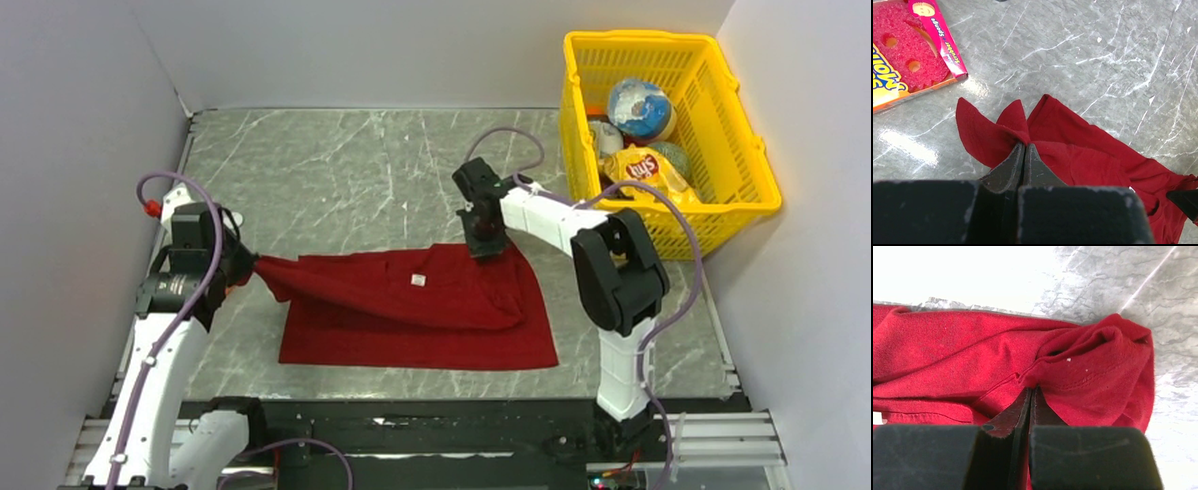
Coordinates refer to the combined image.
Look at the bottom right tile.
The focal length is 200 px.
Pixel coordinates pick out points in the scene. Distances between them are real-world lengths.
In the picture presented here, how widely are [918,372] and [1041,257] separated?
11.7cm

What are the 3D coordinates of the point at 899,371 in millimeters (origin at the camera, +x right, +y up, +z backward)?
(-106, -3, -149)

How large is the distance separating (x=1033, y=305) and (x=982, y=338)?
4.1 centimetres

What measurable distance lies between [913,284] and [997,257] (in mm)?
56

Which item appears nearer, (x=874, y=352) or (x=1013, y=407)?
(x=1013, y=407)

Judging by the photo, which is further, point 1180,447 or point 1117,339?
point 1180,447

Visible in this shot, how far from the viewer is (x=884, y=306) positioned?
0.128m

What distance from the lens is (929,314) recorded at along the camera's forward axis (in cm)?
12.3

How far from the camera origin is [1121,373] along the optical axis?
0.120 meters

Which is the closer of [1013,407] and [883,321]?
[1013,407]

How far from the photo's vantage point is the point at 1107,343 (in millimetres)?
108

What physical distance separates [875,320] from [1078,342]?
0.131m

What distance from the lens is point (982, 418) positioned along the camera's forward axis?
168 millimetres

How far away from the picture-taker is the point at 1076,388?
12.5 centimetres

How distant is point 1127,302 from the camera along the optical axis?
0.125 meters

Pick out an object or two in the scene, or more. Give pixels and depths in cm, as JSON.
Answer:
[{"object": "clothing", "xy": [949, 347], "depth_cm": 13.7}]

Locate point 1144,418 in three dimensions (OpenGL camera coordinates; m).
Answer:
(0.088, -0.043, -0.167)

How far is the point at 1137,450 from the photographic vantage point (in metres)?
0.031
